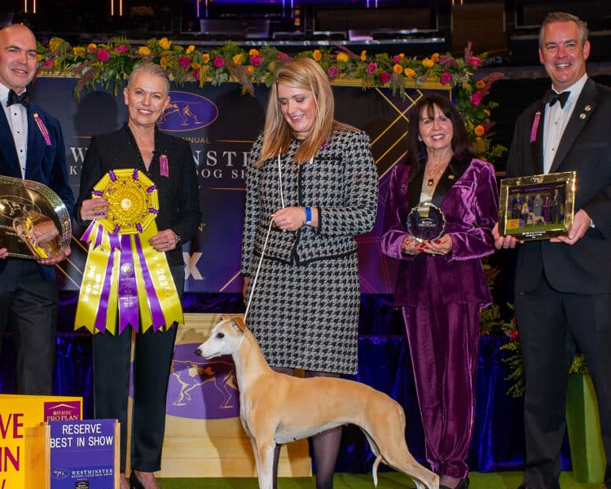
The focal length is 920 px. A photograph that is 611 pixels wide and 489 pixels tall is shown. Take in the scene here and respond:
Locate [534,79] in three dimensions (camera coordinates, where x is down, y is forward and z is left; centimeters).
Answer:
(-340, 1919, -470)

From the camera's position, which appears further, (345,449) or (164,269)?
(345,449)

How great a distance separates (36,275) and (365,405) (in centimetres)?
146

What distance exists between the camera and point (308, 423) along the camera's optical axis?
3.46 m

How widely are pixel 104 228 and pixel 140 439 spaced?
904 millimetres

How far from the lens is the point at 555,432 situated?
392cm

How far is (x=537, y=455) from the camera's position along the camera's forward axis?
153 inches

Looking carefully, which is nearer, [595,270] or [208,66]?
[595,270]

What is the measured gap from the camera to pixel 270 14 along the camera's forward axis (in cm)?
2297

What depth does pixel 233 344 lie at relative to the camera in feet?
11.3

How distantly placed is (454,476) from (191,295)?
8.58 ft

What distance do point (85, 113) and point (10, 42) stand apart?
2.06 meters

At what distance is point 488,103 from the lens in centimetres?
602

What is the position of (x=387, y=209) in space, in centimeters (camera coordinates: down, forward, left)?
(-16, 423, -37)

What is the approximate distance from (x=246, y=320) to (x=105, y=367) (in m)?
0.64

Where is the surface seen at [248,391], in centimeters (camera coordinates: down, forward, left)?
(55, 346, 21)

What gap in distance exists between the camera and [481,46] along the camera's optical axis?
71.3ft

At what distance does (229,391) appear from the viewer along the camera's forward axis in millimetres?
5010

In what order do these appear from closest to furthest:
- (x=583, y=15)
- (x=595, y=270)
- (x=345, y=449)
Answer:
(x=595, y=270)
(x=345, y=449)
(x=583, y=15)

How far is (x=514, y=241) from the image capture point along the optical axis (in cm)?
381

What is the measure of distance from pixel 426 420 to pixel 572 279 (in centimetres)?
92

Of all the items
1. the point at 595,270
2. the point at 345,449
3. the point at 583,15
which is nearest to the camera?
the point at 595,270
